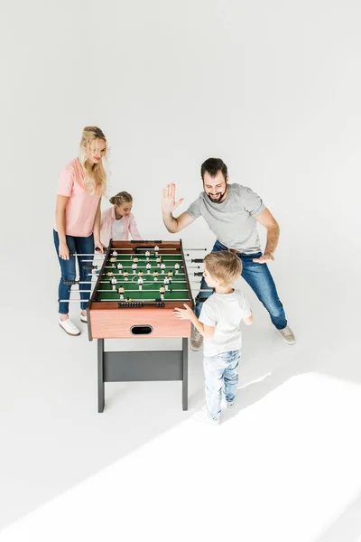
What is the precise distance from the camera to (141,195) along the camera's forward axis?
261 inches

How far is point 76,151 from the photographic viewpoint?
20.9 feet

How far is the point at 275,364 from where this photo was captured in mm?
3451

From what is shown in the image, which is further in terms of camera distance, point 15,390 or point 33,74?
point 33,74

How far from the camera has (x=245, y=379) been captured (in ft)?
10.7

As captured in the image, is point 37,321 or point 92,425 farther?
point 37,321

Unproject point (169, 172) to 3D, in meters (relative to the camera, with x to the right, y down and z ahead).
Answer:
(-0.16, -1.37, 6.68)

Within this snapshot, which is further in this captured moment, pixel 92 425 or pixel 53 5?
pixel 53 5

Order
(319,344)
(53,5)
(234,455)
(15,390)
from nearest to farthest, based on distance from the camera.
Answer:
(234,455)
(15,390)
(319,344)
(53,5)

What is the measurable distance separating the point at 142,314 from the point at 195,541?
1.08m

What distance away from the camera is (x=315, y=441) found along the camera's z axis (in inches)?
104

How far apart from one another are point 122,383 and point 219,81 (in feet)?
16.0

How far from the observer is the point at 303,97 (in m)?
6.70

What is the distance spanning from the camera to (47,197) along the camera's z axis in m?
6.47

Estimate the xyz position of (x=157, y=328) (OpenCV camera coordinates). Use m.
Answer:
(-0.12, 0.31, 2.61)

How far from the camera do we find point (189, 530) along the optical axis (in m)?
2.10

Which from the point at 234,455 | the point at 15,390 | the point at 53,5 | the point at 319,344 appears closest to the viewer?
the point at 234,455

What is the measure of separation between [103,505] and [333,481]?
1.12 meters

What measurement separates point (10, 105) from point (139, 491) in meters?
5.43

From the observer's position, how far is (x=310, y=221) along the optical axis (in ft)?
21.5

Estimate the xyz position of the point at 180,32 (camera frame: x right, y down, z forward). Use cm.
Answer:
(-1, -321, 649)

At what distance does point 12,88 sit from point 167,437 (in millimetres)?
5253

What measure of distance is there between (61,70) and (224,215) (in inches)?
162
